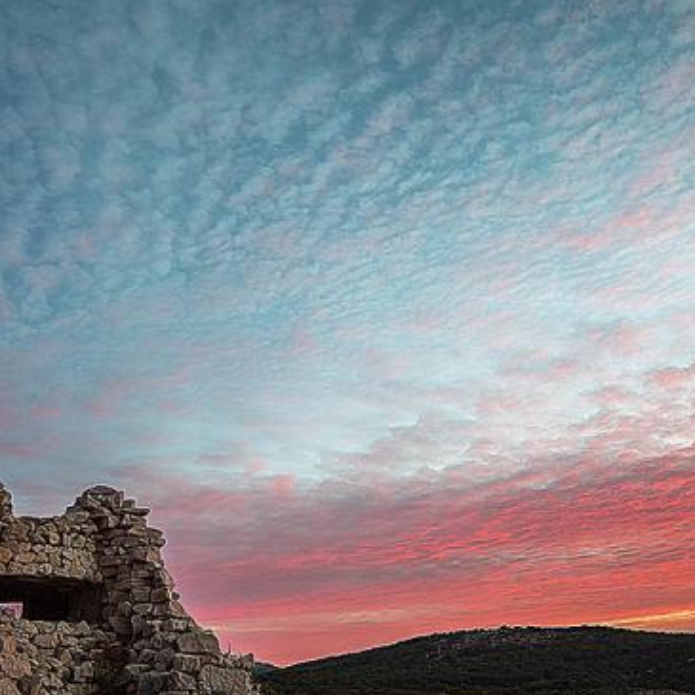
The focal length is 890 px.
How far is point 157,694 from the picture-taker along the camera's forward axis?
42.0 feet

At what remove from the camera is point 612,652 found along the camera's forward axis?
40.4 metres

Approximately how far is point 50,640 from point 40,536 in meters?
1.88

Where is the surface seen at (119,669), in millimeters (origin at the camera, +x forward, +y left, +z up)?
(13719, 3694, -5216)

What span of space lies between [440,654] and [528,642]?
481 centimetres

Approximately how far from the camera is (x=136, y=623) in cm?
1426

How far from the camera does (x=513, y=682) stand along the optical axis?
3307 centimetres

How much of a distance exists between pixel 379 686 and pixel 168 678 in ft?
63.9

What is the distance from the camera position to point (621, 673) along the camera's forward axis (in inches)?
1366

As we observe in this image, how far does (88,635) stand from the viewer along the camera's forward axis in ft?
45.5

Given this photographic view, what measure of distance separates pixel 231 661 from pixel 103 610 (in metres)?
2.43

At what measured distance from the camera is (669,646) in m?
41.0

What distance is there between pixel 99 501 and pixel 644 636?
37.8 m

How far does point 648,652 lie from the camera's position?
3968 cm

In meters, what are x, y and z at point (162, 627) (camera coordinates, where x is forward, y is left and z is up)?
(14.07, 3.04, -4.62)

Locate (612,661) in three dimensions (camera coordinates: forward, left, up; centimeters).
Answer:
(3757, -1134, -1354)

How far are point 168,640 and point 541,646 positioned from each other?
3341cm

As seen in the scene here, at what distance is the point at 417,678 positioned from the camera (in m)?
34.4
